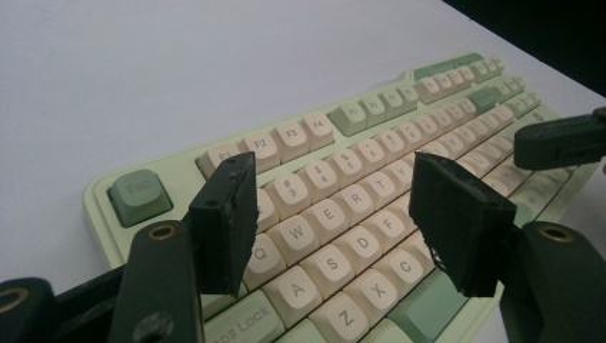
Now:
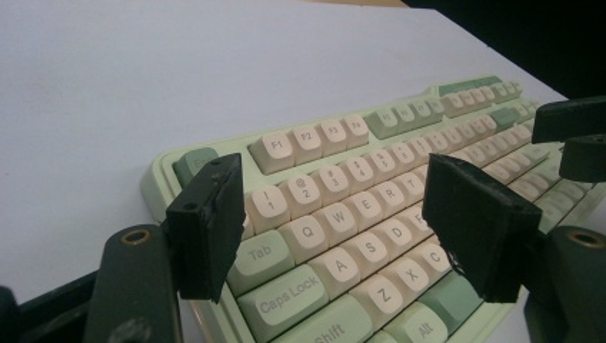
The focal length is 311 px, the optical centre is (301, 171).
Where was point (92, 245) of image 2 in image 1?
hidden
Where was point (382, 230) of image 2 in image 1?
[346, 242]
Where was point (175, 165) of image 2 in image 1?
[109, 190]
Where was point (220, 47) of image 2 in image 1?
[178, 46]
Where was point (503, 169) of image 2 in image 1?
[483, 156]
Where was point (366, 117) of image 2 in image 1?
[331, 113]
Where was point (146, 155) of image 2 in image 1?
[91, 176]
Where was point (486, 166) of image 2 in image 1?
[464, 155]
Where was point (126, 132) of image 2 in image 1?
[69, 152]
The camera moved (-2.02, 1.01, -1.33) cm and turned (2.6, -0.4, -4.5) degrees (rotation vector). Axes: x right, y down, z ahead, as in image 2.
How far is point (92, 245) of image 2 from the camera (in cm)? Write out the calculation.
Same point in image 1: hidden, so can't triangulate
Depth by eye ≈ 13.0 cm
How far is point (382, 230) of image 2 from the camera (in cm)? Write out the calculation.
Same point in image 1: (346, 242)
Lens distortion: small
With the camera's turn undone = (346, 242) rotated by (-2.6, 0.4, 4.5) degrees = (342, 261)
Parallax in x = 342 - 382 = -40 px
Pixels from centre = 342 - 301 = 41 px
Depth = (focal length · move right - pixels from centre · move ahead) / parallax = (311 · (-2.02) - 41 · (-1.33)) / (-40) = (-628.22 - (-54.53)) / (-40) = -573.69 / (-40) = 14.3 cm
